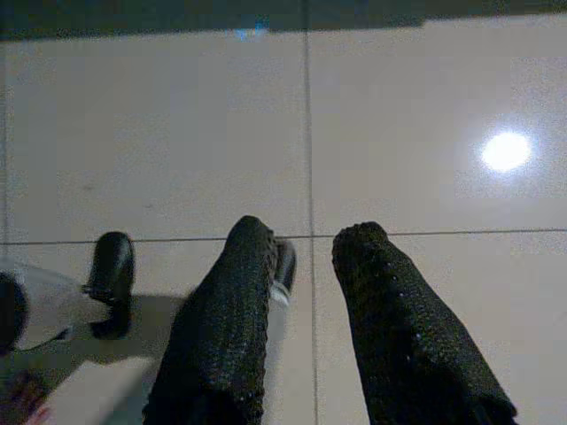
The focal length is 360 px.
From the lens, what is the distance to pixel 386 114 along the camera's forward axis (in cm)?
64.1

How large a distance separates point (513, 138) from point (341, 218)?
0.34 meters

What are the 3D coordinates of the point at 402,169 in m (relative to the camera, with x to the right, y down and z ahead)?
(0.215, -0.069, 0.634)

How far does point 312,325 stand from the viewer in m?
0.61

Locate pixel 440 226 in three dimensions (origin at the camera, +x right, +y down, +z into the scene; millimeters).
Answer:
(282, 33, 629)

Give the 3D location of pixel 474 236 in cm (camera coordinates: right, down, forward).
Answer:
(34.0, 5.1, 62.5)

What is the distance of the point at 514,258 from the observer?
617 millimetres

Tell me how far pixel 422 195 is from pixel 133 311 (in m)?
0.55

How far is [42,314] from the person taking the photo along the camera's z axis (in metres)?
0.36

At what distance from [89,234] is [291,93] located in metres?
0.45

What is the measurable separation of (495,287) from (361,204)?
0.896 ft

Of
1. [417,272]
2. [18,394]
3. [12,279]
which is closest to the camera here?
[417,272]

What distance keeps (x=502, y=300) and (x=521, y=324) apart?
0.05 m

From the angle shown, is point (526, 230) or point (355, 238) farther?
point (526, 230)

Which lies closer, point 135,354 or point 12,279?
point 12,279

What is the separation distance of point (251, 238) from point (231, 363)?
1.25 inches

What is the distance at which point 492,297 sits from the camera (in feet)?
2.00

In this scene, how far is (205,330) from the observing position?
61 mm

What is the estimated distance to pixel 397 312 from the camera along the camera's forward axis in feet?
0.22

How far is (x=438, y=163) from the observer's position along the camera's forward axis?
2.078ft

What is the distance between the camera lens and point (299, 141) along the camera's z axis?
0.64 meters

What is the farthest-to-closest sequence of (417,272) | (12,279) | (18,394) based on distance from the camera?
1. (18,394)
2. (12,279)
3. (417,272)

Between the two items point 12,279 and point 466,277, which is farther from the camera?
point 466,277
